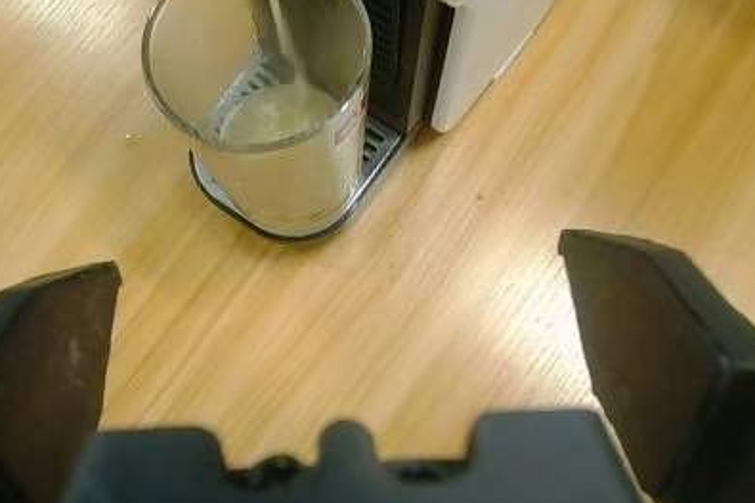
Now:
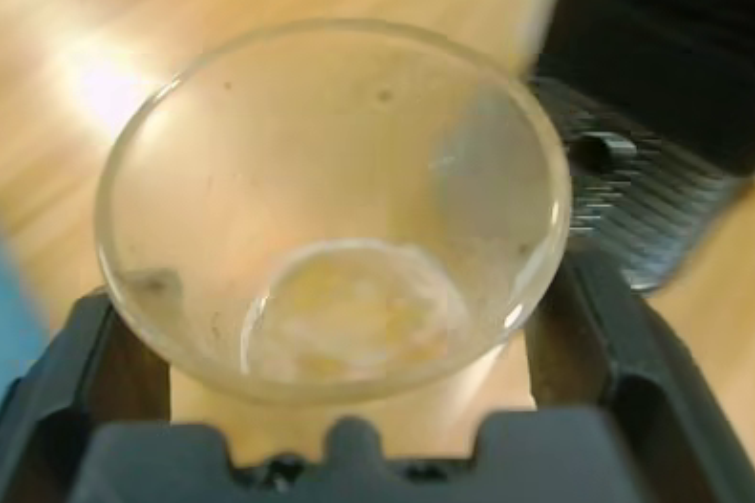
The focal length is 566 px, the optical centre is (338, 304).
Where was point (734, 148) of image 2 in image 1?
[395, 117]
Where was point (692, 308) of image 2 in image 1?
[383, 234]
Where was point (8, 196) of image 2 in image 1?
out of view
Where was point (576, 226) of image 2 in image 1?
hidden
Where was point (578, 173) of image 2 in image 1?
hidden
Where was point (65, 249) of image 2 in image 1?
out of view
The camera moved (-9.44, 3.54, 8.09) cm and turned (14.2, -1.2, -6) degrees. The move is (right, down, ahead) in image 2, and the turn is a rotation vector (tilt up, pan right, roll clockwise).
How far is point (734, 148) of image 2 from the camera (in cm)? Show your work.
Same point in image 1: (395, 117)
Lens distortion: small
With the camera's turn undone = (395, 117) rotated by (-14.2, 1.2, 6) degrees = (415, 270)
Disparity in x = 415 - 734 = -319 px
Pixels from centre = 415 - 338 = 77 px
Depth = (focal length * move right - pixels from centre * move ahead) / disparity = (566 * (-9.44) - 77 * 8.09) / (-319) = (-5343.04 - 622.93) / (-319) = -5965.97 / (-319) = 18.7 cm
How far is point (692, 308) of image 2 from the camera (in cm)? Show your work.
Same point in image 1: (383, 234)
Lens distortion: small
With the camera's turn undone = (383, 234) rotated by (-14.2, 1.2, 6) degrees = (395, 381)
Disparity in x = 395 - 692 = -297 px
Pixels from centre = 395 - 338 = 57 px
Depth = (focal length * move right - pixels from centre * move ahead) / disparity = (566 * (-9.44) - 57 * 8.09) / (-297) = (-5343.04 - 461.13) / (-297) = -5804.17 / (-297) = 19.5 cm
